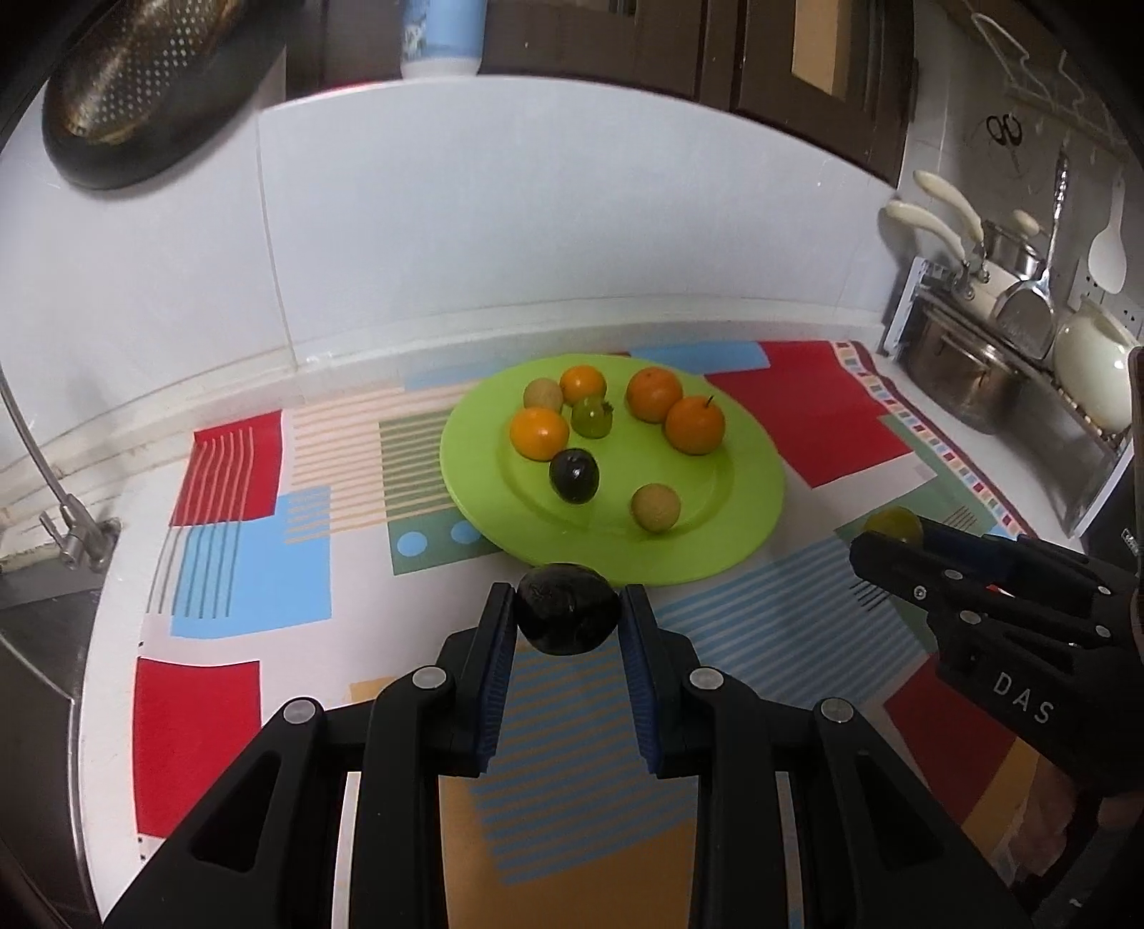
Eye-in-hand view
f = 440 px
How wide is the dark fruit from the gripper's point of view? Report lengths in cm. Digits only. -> 2.8
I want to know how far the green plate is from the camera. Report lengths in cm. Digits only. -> 24.4
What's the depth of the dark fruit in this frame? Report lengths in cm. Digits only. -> 11.0
